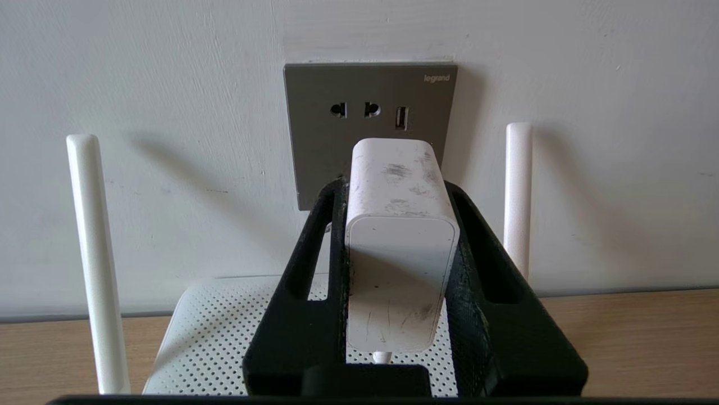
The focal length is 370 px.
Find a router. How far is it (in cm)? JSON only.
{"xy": [207, 320], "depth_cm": 23.8}
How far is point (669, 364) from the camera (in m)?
0.248
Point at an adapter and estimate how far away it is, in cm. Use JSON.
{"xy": [402, 247], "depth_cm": 9.6}
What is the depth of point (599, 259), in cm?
30.1
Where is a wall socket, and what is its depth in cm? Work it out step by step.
Position in the image: (314, 134)
Edge pixels: (290, 137), (446, 135)
Span in the image = √((446 − 290)² + (137 − 135)²) = 156 px
Real span ≈ 8.8 cm
Depth = focal length × real span ÷ span in the image = 370 × 8.8 ÷ 156 = 20.9 cm
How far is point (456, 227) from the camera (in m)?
0.094
